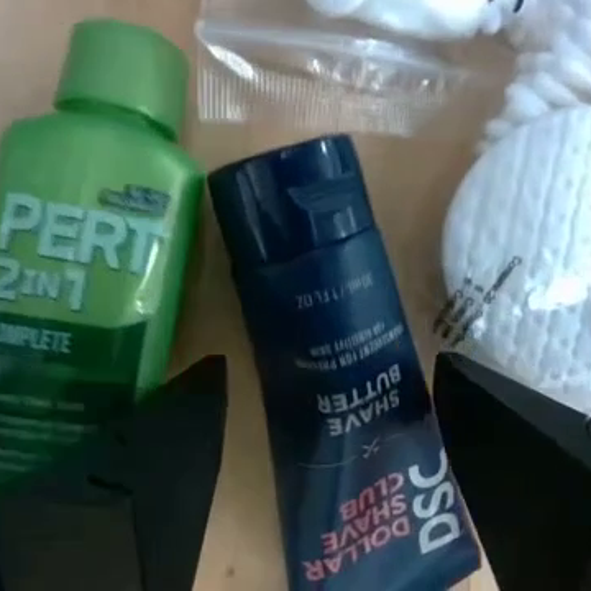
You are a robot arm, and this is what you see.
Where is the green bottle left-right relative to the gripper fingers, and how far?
1.7 in to the left or so.
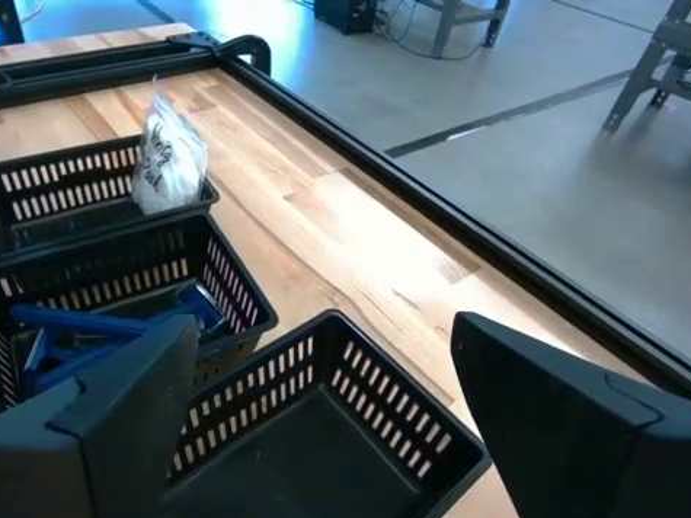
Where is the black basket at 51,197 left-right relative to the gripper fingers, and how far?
8.0 in to the left or so.
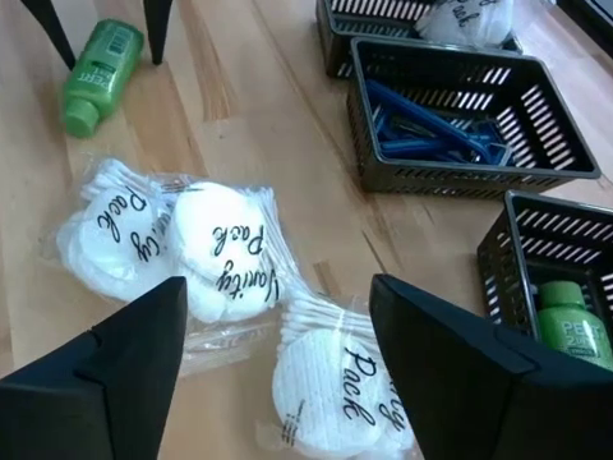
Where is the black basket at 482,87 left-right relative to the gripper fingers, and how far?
6.9 in to the right or so.
